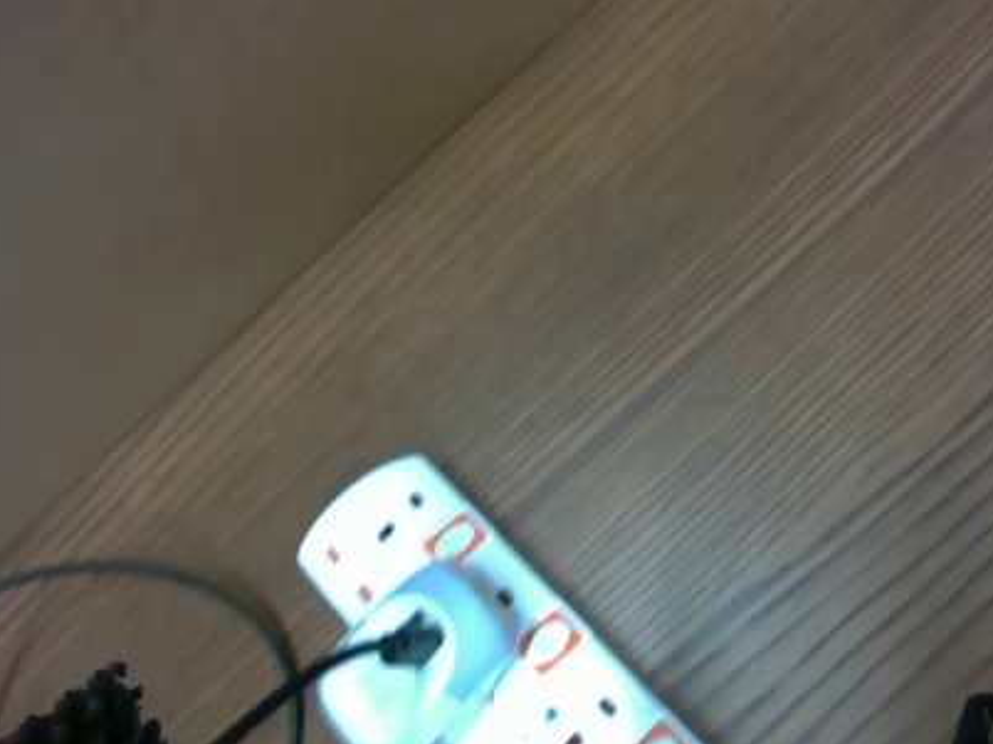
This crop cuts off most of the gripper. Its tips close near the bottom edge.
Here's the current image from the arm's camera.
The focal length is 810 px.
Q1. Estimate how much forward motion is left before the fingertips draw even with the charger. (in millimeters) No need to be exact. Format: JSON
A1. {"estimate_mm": 134}

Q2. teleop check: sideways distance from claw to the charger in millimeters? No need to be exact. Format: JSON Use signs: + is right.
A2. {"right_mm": -56}

